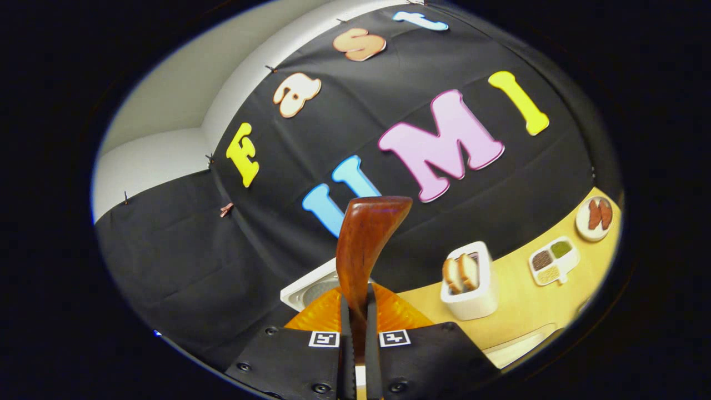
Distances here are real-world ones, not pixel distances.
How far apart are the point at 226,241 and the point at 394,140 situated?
1.033m

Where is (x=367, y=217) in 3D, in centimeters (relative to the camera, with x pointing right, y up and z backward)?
(0.6, -0.7, -8.6)

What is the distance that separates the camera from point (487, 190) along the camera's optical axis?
48.8 centimetres

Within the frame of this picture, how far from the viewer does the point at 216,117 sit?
739 millimetres

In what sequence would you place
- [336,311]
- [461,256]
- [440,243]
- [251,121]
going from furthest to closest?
[251,121]
[440,243]
[461,256]
[336,311]

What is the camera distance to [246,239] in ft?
2.602

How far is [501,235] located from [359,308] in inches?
27.17

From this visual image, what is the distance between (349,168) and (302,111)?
0.358 meters

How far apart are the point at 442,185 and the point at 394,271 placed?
450mm

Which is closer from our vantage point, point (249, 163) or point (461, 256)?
point (461, 256)

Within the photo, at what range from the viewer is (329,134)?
643 millimetres

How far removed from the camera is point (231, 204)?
2.813 ft

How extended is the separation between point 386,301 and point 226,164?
3.635ft

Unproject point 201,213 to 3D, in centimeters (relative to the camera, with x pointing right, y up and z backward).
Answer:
(-90.6, -5.9, -76.2)

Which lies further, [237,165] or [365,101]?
[237,165]

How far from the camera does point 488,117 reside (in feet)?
1.312

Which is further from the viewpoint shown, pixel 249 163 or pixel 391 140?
pixel 249 163

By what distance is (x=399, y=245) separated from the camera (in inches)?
27.03

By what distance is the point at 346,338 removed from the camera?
0.216ft

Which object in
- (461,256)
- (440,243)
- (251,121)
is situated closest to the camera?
(461,256)

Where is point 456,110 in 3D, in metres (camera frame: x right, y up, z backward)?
(0.336, 0.352, -0.440)

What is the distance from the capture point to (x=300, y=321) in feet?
0.261

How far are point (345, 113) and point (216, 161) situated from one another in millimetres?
878
